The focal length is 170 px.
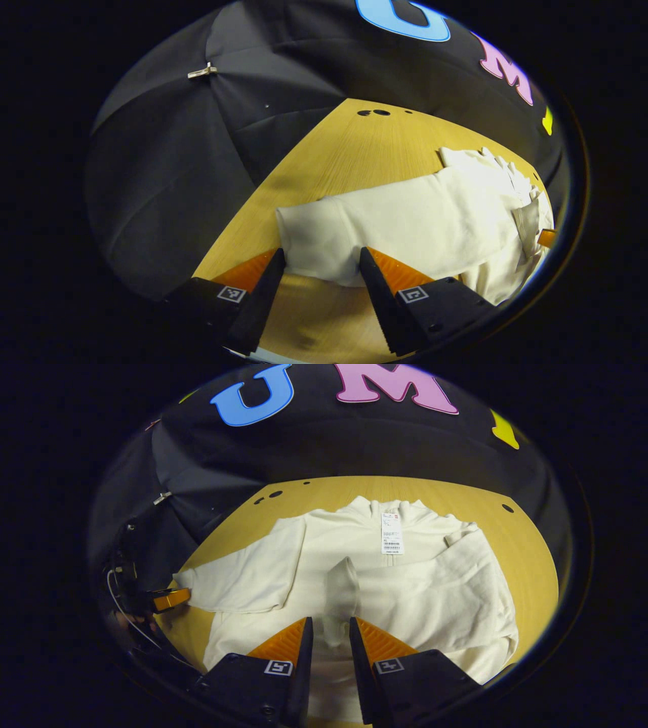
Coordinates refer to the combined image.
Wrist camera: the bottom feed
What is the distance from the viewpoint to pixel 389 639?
0.322ft

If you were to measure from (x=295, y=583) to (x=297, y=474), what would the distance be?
1.751 ft

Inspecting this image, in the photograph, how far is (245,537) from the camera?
37.8 cm

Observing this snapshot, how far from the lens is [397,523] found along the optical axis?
296 millimetres

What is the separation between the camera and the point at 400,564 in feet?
0.760

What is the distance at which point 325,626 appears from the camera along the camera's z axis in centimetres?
17.4

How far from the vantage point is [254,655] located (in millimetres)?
78

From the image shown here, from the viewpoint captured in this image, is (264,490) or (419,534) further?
(264,490)

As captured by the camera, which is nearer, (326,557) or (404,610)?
(404,610)

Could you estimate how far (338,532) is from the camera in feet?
1.043

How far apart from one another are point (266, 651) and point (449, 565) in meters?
0.249

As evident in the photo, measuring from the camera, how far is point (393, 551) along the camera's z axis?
0.254 metres

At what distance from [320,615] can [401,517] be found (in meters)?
0.261

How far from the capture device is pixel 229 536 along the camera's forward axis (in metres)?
0.404

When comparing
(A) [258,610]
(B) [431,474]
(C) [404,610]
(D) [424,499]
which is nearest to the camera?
(C) [404,610]

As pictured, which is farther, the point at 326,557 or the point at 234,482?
the point at 234,482

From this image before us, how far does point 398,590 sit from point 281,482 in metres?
0.677

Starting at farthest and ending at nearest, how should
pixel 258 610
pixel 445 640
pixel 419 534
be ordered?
pixel 419 534 → pixel 258 610 → pixel 445 640

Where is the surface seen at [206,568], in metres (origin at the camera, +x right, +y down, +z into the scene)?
(-0.282, 0.050, 0.309)

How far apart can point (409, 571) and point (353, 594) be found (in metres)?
0.101

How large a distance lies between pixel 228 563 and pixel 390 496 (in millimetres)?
440

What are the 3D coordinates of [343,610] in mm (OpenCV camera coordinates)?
(21, 80, 175)

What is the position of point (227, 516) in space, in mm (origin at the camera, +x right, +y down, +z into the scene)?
(-484, -188, 684)
